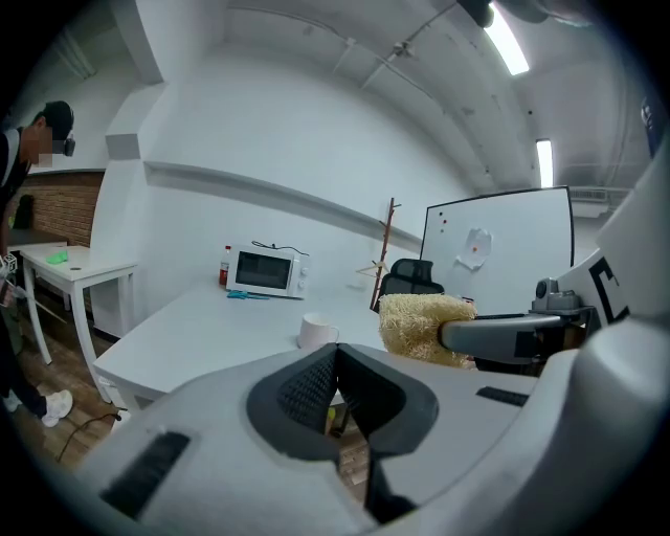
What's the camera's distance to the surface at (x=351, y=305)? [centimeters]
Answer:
Roughly 98.0 cm from the viewpoint.
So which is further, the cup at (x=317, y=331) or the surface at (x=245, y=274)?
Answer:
My answer is the surface at (x=245, y=274).
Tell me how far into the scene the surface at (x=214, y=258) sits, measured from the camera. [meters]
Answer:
Maybe 1.022 m.
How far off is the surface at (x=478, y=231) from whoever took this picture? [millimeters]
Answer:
Its depth is about 881 mm.
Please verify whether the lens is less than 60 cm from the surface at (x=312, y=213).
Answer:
No
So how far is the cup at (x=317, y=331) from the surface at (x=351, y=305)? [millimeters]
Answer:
~598 mm
